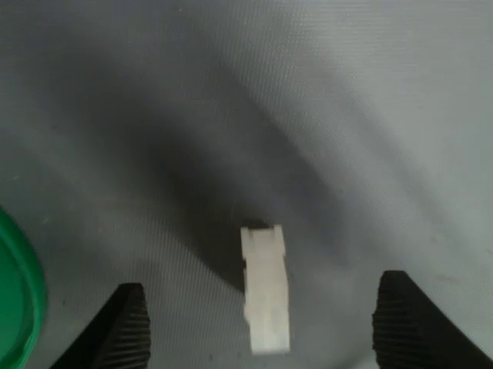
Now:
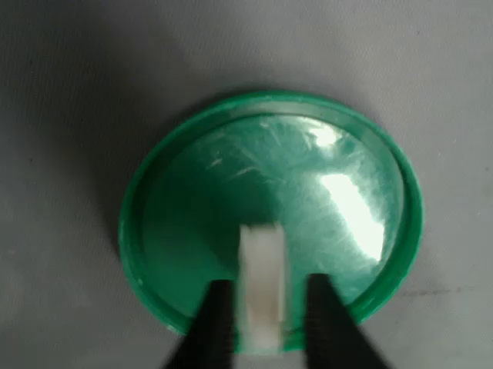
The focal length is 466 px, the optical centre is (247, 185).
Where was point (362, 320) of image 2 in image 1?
on the gripper
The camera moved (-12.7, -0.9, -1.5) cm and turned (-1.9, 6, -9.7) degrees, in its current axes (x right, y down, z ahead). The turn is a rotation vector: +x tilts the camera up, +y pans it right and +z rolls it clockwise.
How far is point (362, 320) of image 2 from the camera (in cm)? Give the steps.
Match in image 1: it moves with the camera, so can't triangulate
Depth by eye ≈ 9.7 cm
